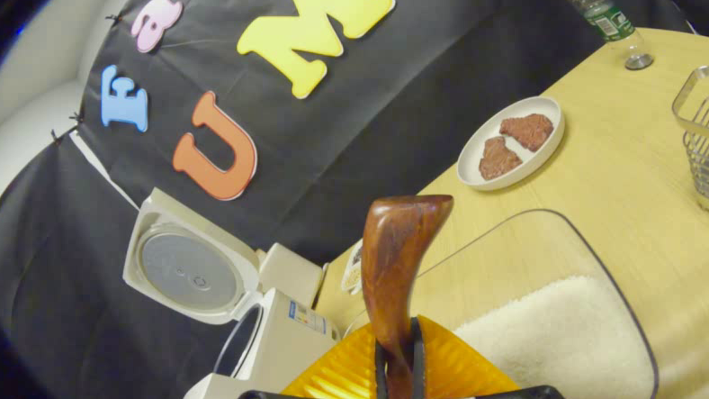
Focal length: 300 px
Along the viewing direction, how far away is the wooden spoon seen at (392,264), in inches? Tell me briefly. The wooden spoon seen at (392,264) is at a depth of 3.9 inches.
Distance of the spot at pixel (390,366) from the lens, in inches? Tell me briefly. The spot at pixel (390,366) has a depth from the camera of 4.2 inches.
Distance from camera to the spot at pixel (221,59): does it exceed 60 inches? no
